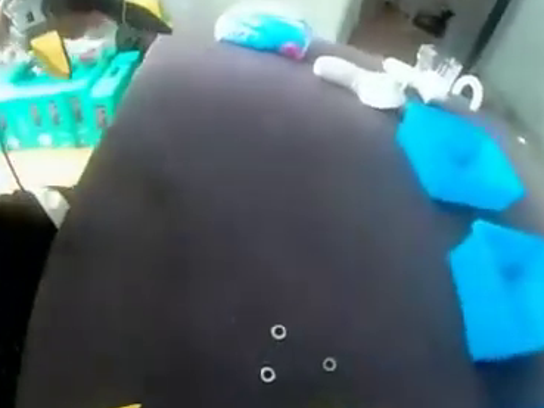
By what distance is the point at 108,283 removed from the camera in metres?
0.184

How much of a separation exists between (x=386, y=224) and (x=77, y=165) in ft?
4.277

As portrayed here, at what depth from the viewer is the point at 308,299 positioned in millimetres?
212

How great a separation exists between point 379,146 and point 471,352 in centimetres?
24.3

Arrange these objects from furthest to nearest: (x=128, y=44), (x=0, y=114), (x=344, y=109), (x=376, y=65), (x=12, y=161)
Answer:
(x=128, y=44) → (x=12, y=161) → (x=0, y=114) → (x=376, y=65) → (x=344, y=109)

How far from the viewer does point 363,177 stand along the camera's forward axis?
30.9cm

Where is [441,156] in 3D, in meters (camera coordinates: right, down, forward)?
(0.188, -0.060, 0.310)

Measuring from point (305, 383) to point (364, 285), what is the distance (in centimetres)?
9.1

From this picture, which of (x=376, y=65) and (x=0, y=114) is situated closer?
(x=376, y=65)

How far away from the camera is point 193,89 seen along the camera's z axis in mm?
346

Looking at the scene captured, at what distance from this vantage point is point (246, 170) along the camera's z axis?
0.905 ft

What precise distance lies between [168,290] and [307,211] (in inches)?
5.11

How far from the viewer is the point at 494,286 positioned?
20.9cm

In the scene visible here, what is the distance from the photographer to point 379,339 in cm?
20.4

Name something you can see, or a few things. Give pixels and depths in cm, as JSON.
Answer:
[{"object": "green crate", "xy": [44, 95], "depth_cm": 98.3}, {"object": "dark table", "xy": [214, 183], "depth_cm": 25.8}, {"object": "blue packet", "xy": [261, 27], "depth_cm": 42.9}]

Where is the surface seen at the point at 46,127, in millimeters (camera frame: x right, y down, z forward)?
(-963, -397, 1096)

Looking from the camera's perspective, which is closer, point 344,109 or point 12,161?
point 344,109

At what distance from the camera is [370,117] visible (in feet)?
1.291
